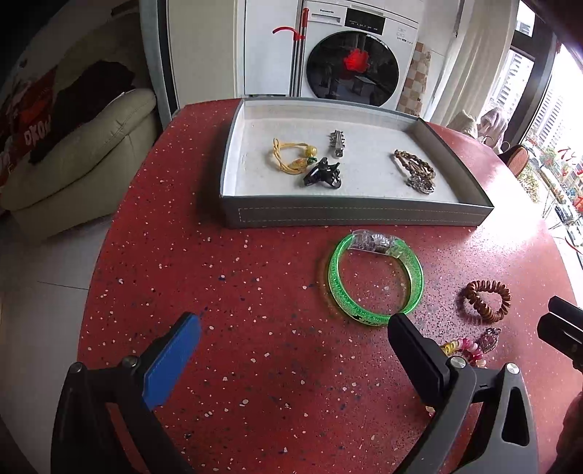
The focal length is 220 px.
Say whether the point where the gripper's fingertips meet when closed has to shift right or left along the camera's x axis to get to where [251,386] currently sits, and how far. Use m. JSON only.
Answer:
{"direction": "left", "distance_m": 0.025}

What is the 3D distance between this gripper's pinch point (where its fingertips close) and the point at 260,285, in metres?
0.03

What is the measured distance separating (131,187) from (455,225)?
0.37 m

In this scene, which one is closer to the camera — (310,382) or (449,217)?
(310,382)

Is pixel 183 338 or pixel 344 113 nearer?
pixel 183 338

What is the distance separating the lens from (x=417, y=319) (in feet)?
0.48

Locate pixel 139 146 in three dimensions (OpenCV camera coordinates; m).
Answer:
(-0.595, -0.395, 0.649)

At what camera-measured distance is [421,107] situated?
1.01m

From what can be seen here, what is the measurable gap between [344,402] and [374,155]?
26.0cm

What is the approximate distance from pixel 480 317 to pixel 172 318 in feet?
0.84

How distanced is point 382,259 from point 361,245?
0.069ft

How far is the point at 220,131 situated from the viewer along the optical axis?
0.27 meters

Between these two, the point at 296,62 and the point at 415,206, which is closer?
the point at 415,206

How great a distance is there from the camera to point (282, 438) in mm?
99

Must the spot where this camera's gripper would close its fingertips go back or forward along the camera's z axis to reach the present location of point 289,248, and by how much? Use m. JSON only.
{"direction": "forward", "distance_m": 0.041}

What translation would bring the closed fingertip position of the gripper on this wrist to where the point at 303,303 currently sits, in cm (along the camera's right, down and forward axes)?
(0.7, 0.2, 1.8)

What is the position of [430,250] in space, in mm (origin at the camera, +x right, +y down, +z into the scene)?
(126, 1, 182)

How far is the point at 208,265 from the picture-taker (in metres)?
0.16

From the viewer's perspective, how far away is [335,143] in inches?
9.76

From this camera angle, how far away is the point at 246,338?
133 mm

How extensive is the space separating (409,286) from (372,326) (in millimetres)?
48

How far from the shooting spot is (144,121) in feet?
2.09

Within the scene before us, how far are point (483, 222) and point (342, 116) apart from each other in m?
0.25

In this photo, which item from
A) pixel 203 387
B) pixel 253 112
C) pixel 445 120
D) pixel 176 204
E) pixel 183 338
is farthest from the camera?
pixel 445 120

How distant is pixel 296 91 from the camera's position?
81.7 centimetres

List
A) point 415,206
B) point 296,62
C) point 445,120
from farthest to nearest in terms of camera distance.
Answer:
point 445,120 > point 296,62 > point 415,206

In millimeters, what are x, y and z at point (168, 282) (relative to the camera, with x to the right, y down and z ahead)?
(-95, 25, 150)
